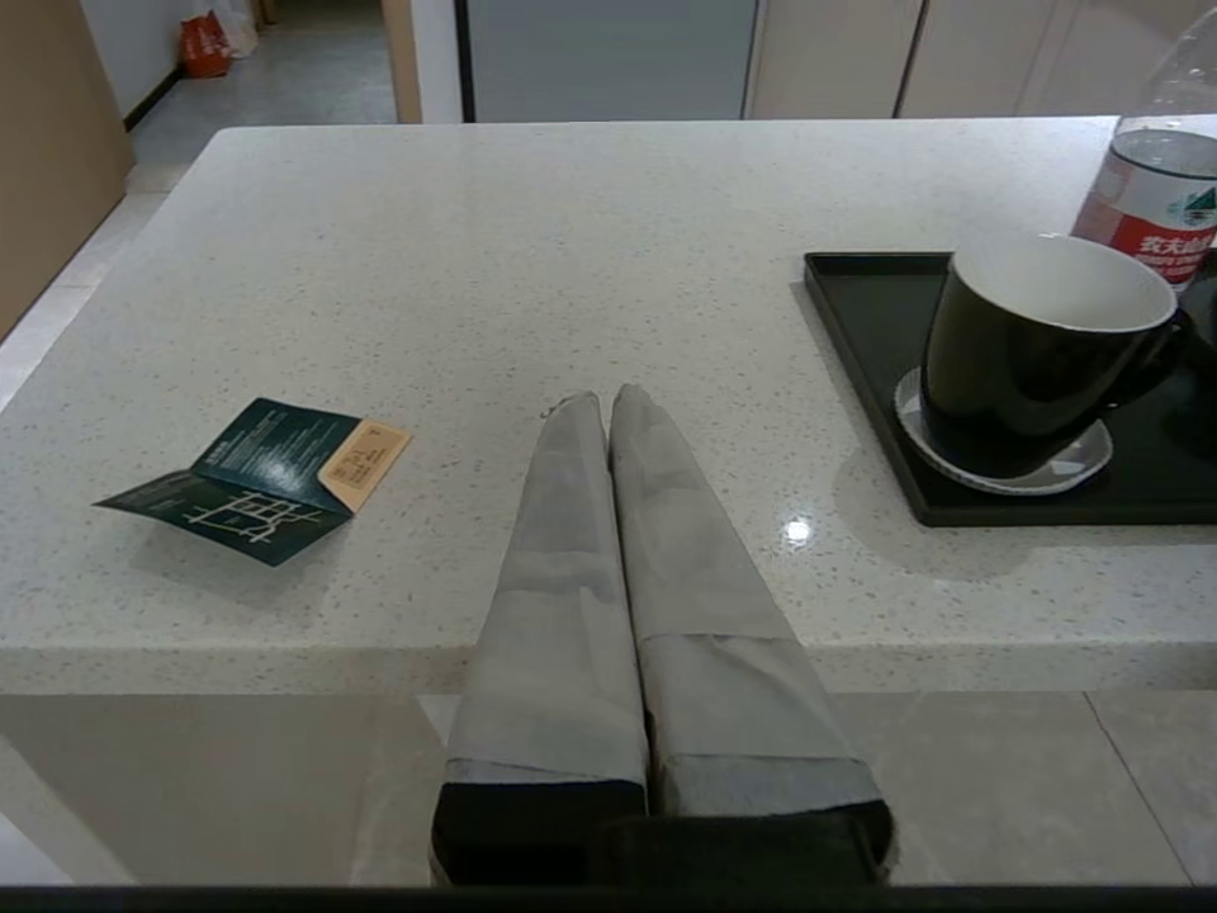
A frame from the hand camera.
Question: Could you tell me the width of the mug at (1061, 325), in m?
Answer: around 0.099 m

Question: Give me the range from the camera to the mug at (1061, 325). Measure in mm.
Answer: around 371 mm

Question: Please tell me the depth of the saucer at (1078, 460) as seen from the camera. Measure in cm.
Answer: around 39.9 cm

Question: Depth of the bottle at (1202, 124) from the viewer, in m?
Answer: around 0.388 m

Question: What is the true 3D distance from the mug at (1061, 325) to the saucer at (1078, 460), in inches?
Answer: around 2.8 in

